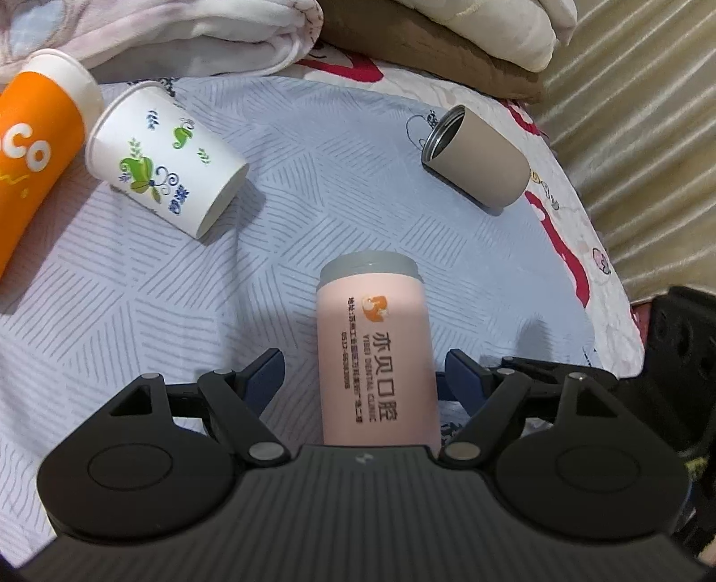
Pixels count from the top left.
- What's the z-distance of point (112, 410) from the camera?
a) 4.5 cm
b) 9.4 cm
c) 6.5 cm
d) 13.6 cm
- c
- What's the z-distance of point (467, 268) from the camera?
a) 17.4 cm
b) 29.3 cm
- b
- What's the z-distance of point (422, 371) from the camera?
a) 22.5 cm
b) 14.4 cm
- b
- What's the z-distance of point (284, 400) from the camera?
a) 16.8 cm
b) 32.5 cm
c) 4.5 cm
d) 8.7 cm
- a
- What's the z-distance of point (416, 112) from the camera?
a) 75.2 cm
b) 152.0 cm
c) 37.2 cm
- c
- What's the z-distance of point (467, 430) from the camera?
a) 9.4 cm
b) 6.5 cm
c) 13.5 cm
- b
